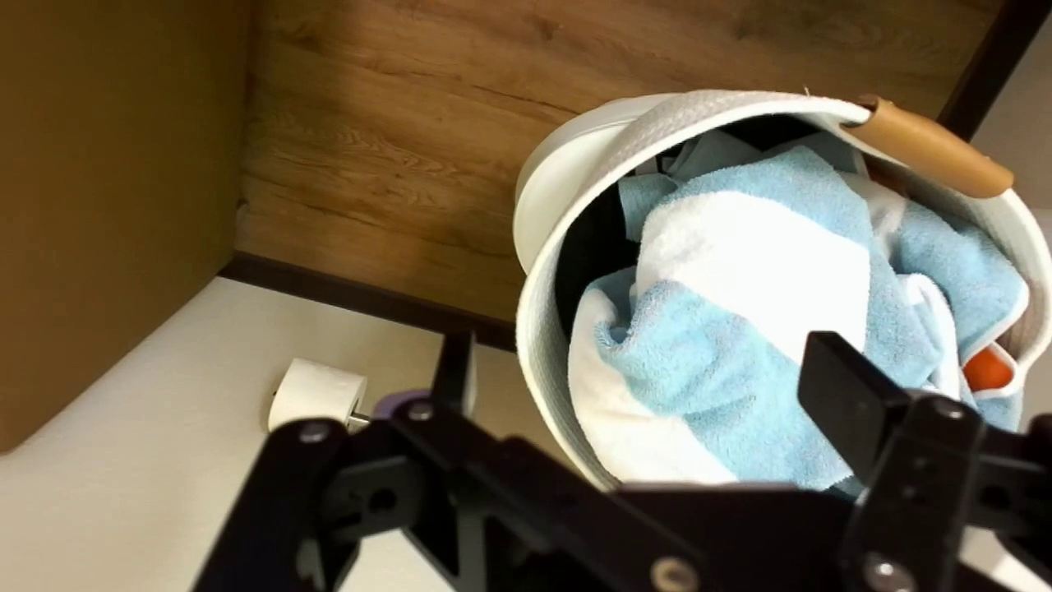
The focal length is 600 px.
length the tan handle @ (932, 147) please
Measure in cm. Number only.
11

